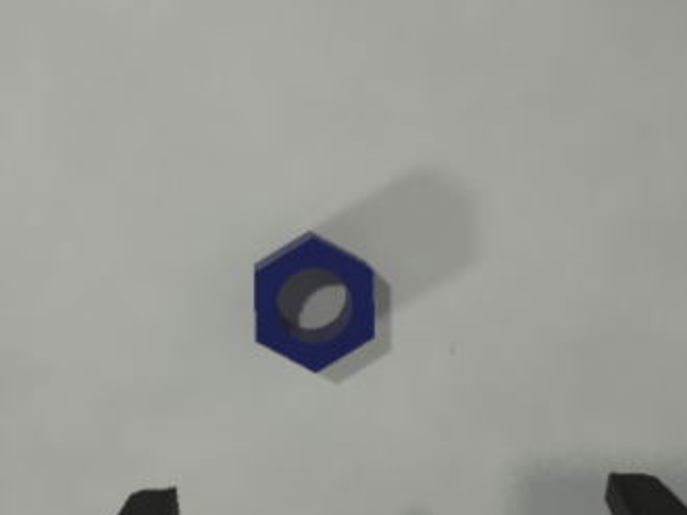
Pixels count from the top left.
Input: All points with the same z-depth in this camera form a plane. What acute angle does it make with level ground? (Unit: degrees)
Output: 10 deg
